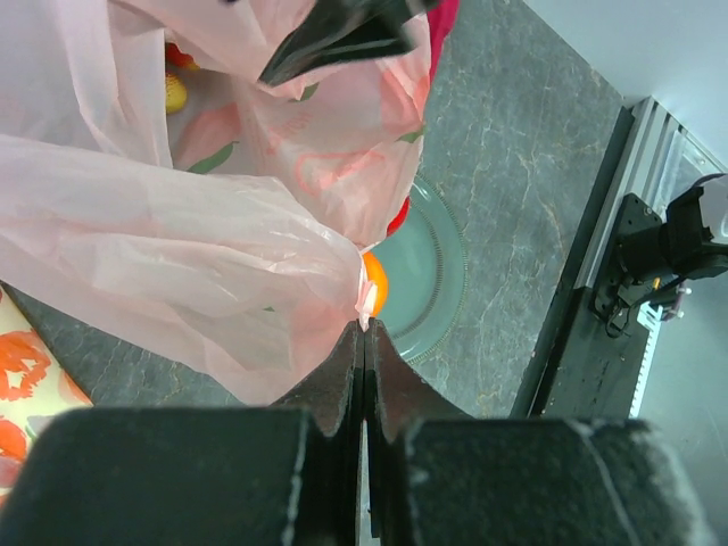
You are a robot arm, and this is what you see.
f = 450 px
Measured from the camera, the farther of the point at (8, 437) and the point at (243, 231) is the point at (8, 437).
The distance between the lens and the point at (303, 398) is 8.5 centimetres.
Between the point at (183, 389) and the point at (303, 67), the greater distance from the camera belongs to the point at (183, 389).
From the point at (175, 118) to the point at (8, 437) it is 26.9 centimetres.
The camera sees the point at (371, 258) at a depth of 36.8 centimetres.
